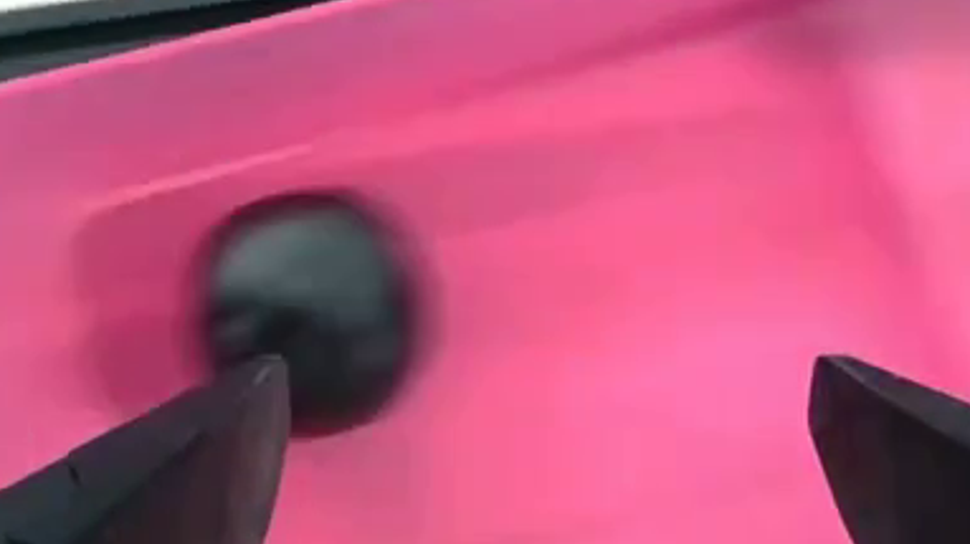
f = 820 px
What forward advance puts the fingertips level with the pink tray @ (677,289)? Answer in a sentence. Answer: The approach-axis offset between the TCP and the pink tray is 117 mm.
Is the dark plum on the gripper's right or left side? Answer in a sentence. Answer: Relative to the gripper, the dark plum is on the left.
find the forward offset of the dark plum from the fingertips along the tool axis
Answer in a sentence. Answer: Counting only the direction the gripper points, the dark plum is ahead of the jaw tips by 55 mm.
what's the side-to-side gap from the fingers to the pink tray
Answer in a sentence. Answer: The lateral move that lines the hand up with the pink tray is 45 mm to the right.
